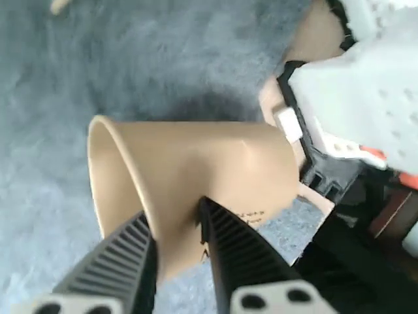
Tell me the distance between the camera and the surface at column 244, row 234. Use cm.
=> Roughly 9.8 centimeters from the viewpoint.
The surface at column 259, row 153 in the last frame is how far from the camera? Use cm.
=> Estimated at 14.3 centimeters.
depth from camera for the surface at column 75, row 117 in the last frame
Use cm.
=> The camera is 15.8 centimeters from the surface at column 75, row 117 in the last frame.
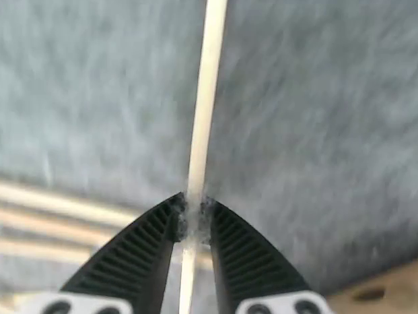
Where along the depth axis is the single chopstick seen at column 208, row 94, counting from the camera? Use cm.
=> Its depth is about 10.8 centimeters.
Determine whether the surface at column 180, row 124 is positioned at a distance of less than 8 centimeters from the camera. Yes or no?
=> no
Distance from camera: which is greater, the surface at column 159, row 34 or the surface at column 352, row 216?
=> Farther: the surface at column 352, row 216
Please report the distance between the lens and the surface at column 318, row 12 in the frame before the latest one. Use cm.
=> I'd say 16.8 centimeters.
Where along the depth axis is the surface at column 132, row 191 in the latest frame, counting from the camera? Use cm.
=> I'd estimate 13.1 centimeters.
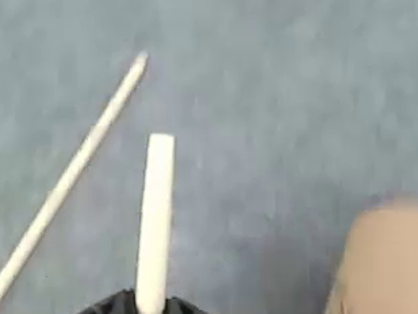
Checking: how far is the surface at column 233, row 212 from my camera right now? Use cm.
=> Depth: 31.2 centimeters.
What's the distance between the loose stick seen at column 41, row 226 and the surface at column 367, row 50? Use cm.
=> 22.5 centimeters or so.
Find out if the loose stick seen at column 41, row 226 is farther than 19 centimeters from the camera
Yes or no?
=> yes
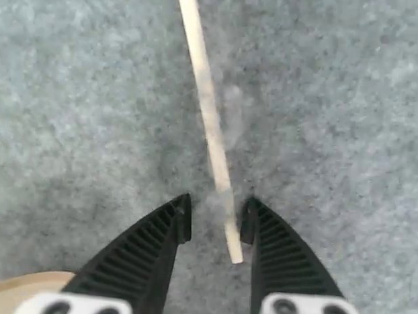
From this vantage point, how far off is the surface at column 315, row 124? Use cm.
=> Roughly 11.6 centimeters.
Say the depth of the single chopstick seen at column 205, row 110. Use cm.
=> I'd estimate 11.6 centimeters.
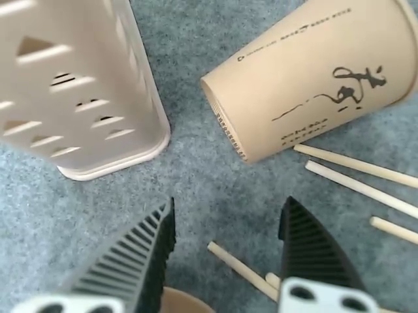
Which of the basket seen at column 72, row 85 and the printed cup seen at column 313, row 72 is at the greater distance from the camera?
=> The printed cup sits farther back.
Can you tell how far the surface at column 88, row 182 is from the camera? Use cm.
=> The camera is 17.7 centimeters from the surface at column 88, row 182.
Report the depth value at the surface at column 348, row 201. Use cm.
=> It's 17.0 centimeters away.
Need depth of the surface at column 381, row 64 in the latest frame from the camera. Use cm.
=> The camera is 12.4 centimeters from the surface at column 381, row 64 in the latest frame.
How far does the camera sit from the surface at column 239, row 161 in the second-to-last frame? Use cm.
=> About 12.1 centimeters from the camera.
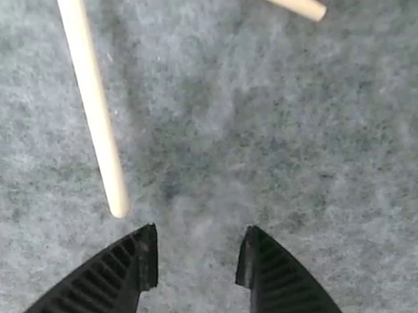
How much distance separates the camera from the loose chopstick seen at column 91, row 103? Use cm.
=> Somewhere near 10.1 centimeters.
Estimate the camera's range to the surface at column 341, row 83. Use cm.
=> Maybe 11.3 centimeters.
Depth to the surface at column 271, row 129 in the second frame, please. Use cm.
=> The camera is 11.3 centimeters from the surface at column 271, row 129 in the second frame.
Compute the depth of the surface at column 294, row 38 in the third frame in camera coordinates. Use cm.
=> Looks like 38.4 centimeters.
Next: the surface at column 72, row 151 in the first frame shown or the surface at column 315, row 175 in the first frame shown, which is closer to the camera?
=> Should be the surface at column 72, row 151 in the first frame shown.
